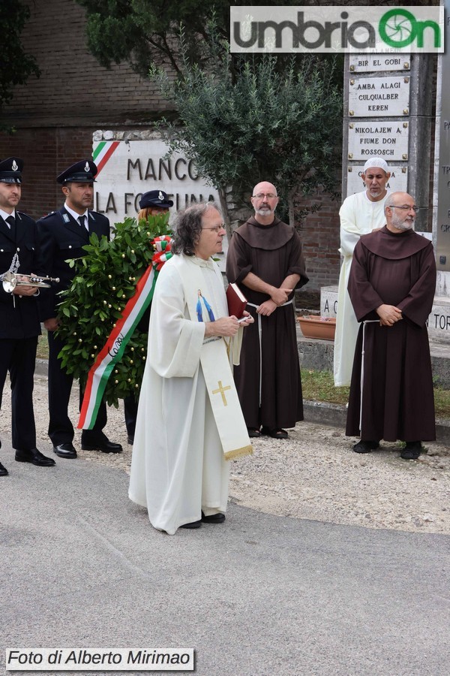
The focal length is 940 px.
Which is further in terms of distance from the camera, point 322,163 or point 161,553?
point 322,163

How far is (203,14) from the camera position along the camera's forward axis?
12.6 m

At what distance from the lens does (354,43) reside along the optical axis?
1059cm

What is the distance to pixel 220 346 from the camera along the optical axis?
563cm

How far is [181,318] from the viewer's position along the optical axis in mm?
5422

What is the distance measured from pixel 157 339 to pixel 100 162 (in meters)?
8.92

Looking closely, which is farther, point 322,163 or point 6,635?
point 322,163

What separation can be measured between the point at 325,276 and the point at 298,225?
4.90ft

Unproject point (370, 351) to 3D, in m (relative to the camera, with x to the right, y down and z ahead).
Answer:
(1.15, 0.10, 7.48)

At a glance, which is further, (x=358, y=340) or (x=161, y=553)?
(x=358, y=340)

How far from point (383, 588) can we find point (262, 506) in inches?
58.9

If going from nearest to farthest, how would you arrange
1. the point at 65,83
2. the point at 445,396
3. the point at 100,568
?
the point at 100,568 < the point at 445,396 < the point at 65,83

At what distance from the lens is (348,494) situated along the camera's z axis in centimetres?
634

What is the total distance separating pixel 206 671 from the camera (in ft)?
12.6

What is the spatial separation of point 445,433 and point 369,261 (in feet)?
5.31

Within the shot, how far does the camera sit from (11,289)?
21.4ft

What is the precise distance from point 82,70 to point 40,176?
2243mm

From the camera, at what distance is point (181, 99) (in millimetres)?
11953

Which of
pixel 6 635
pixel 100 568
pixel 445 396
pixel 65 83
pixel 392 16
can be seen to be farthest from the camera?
pixel 65 83

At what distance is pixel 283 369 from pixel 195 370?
274cm

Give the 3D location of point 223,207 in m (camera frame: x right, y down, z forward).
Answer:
(-0.03, -1.77, 12.83)

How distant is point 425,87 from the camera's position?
33.0 feet

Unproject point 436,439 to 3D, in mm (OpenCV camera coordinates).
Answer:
(1791, 859, 7957)
